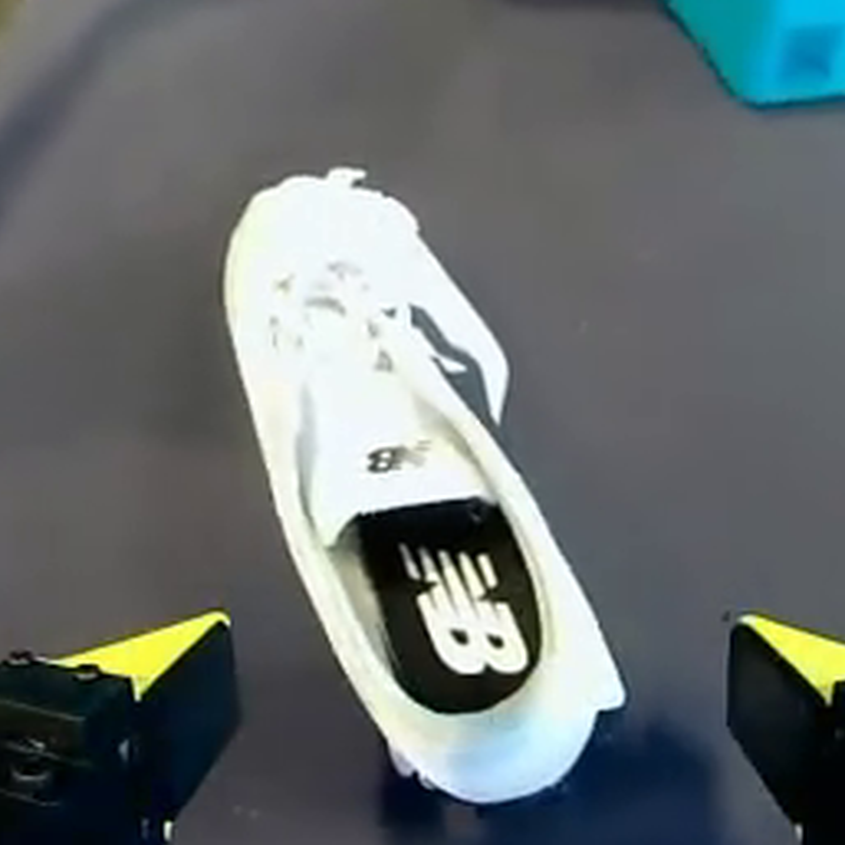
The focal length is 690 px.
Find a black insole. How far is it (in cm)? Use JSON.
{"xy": [448, 609], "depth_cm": 23.5}
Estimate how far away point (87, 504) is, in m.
0.313
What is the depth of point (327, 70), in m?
0.447
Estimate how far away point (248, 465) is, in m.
0.315
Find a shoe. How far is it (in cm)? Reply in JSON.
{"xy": [376, 363], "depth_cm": 22.7}
